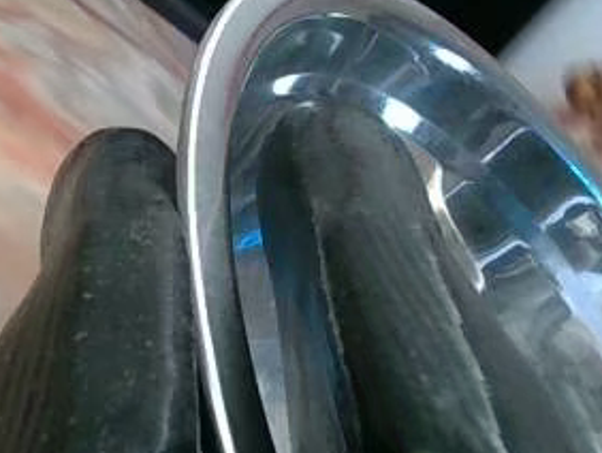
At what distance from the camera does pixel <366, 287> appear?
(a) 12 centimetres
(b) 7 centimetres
b
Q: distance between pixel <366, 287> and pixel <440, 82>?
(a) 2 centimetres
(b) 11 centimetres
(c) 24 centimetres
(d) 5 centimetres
b
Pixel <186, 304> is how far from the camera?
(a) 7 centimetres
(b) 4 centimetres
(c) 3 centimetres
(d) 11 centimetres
a
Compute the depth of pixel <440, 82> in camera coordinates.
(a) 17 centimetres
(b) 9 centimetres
a
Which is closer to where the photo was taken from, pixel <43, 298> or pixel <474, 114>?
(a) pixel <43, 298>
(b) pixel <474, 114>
a
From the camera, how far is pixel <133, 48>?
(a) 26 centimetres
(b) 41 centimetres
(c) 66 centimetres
c
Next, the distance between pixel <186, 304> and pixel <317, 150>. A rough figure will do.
2 centimetres
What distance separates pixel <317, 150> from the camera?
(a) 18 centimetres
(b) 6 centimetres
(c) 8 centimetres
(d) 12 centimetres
c
